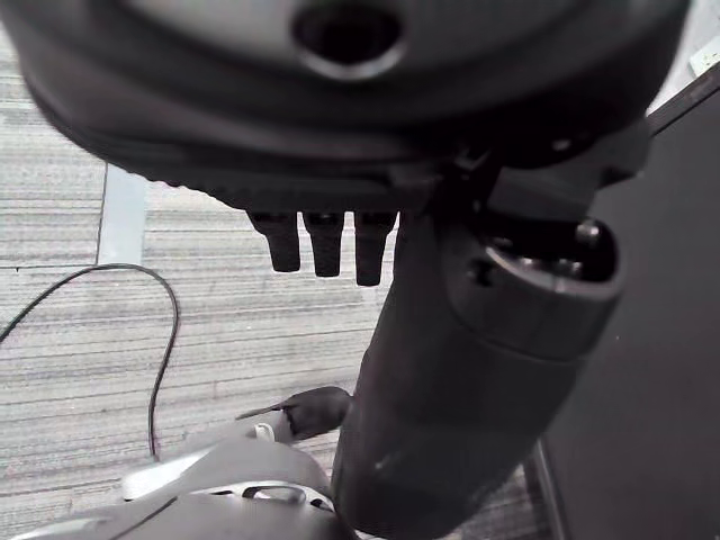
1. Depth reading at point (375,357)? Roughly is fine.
87 millimetres
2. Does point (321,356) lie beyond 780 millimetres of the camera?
no
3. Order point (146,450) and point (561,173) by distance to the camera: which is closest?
point (561,173)
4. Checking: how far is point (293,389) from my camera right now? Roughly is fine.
580 millimetres
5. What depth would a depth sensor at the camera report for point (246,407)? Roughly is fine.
560 millimetres
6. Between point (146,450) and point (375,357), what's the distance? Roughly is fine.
591 millimetres
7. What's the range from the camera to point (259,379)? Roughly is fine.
577 millimetres
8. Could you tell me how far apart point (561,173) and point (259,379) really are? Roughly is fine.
594 millimetres
